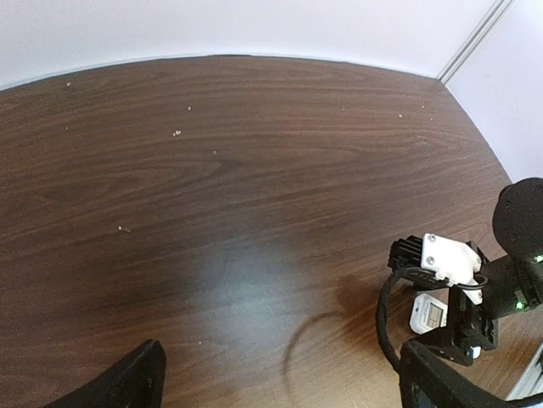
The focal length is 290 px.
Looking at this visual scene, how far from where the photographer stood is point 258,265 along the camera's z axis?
288 mm

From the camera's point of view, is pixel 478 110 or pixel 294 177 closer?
pixel 294 177

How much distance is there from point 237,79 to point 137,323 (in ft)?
1.208

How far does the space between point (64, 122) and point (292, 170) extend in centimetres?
31.8

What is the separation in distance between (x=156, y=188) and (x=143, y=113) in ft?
0.398

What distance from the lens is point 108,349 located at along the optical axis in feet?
0.682

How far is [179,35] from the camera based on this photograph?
0.395 metres

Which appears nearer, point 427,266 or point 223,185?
point 427,266

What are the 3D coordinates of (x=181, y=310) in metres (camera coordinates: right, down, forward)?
(-0.090, 0.091, 0.246)

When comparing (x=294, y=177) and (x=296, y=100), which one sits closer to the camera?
(x=294, y=177)

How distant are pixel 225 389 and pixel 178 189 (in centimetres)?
21.1

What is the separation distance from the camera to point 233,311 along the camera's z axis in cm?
26.0

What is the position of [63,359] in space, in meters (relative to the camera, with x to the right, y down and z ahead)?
(-0.199, 0.136, 0.188)

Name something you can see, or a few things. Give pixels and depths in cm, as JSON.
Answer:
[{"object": "remote control", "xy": [426, 315], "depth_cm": 29.8}]

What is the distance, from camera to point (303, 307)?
11.07 inches

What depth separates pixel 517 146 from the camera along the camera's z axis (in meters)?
0.586

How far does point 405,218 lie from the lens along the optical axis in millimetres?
380

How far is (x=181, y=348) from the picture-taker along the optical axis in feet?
0.755
